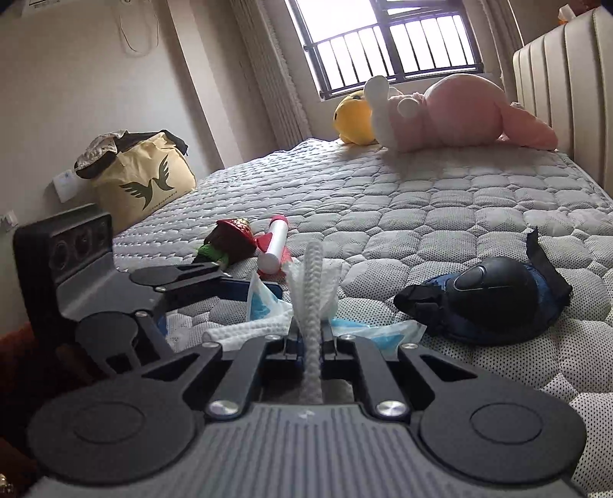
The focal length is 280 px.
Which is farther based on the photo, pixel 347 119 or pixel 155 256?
pixel 347 119

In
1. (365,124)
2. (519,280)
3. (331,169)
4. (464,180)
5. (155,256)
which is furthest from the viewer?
(365,124)

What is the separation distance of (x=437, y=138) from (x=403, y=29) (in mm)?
1691

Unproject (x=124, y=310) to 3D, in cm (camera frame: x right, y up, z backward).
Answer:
(-11.3, -3.2, -14.9)

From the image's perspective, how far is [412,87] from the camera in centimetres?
175.6

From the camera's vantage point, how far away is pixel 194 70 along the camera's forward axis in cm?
165.3

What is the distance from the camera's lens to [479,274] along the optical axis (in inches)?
7.59

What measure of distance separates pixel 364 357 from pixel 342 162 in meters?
0.828

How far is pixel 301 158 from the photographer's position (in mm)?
1135

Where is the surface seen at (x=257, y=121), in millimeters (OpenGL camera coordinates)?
(-437, 1194, -2289)

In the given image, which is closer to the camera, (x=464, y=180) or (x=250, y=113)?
(x=464, y=180)

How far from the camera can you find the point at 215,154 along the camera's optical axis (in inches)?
76.57

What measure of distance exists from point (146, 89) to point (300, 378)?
208.2cm

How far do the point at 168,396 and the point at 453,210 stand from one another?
0.401 m

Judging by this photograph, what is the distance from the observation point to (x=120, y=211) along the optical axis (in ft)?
3.715

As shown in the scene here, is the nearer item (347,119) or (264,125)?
(347,119)

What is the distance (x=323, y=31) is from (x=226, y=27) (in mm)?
883

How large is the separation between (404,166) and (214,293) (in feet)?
1.830

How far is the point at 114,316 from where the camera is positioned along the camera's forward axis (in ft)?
0.463

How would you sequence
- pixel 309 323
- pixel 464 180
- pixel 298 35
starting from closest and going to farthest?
pixel 309 323
pixel 464 180
pixel 298 35

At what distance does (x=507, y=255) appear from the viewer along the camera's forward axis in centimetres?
24.3

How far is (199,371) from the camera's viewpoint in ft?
0.229

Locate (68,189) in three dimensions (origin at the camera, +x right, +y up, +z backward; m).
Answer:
(-1.275, 0.362, -1.094)
